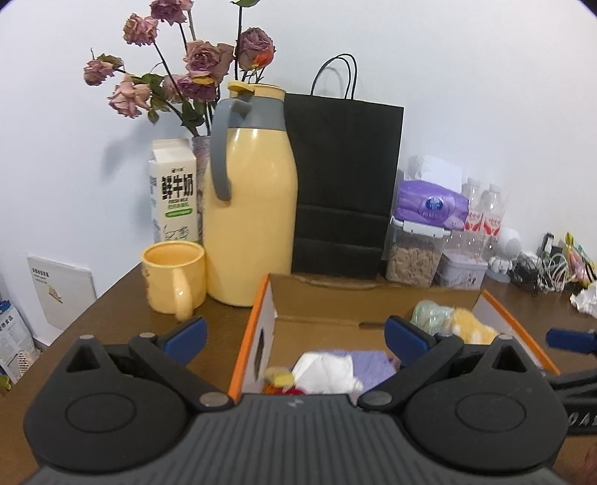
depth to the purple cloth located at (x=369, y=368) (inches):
10.6
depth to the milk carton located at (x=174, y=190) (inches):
16.9
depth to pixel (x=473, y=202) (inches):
21.4
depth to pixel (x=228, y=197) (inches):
13.0
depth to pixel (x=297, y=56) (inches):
19.0
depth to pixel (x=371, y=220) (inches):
19.1
